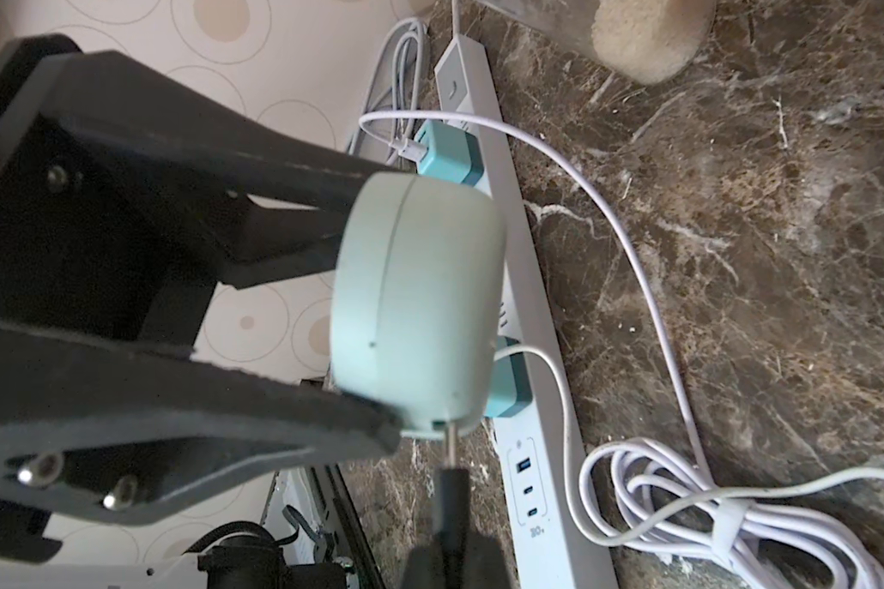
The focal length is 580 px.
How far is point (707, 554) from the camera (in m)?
0.247
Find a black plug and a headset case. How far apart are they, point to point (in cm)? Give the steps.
Black plug: at (451, 494), depth ≈ 9.3 cm
Headset case: at (425, 284), depth ≈ 9.1 cm
Offset in the image plane ≈ 3.2 cm
Depth offset = 9.3 - 9.1 = 0.2 cm
Total distance = √(offset in the image plane² + depth offset²) = √(3.2² + 0.2²) = 3.2 cm
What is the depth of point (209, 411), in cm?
9.4
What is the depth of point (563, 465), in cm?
32.0
